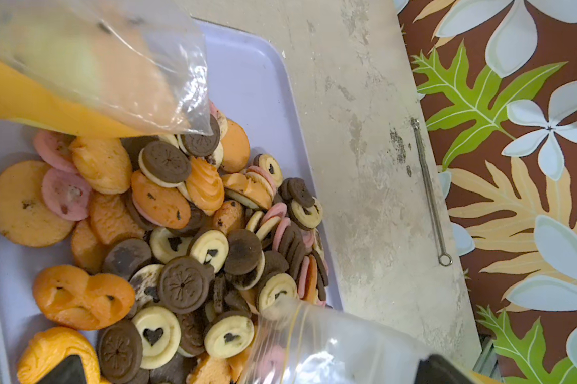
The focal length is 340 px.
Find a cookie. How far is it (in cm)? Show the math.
Pixel: (185, 283)
Opposite edges: (160, 276), (208, 293)
Size in the image = √((208 − 160)² + (293 − 276)²) = 51 px
Physical size ≈ 2.9 cm
Depth = focal length × physical size ÷ size in the image = 340 × 2.9 ÷ 51 = 19.3 cm
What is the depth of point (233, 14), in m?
0.335
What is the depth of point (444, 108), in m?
0.700
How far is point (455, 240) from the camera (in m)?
0.642
